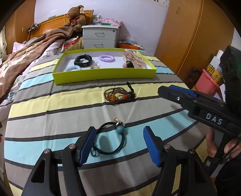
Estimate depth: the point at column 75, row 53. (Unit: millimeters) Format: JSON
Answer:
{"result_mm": 266}
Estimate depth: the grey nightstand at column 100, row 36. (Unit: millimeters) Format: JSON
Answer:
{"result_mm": 795}
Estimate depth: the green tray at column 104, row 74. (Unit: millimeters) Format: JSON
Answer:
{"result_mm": 209}
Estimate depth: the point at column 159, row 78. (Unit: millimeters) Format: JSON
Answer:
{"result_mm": 272}
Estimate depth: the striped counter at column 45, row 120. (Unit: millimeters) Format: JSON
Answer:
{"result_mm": 129}
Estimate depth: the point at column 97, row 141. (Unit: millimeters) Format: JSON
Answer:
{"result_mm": 129}
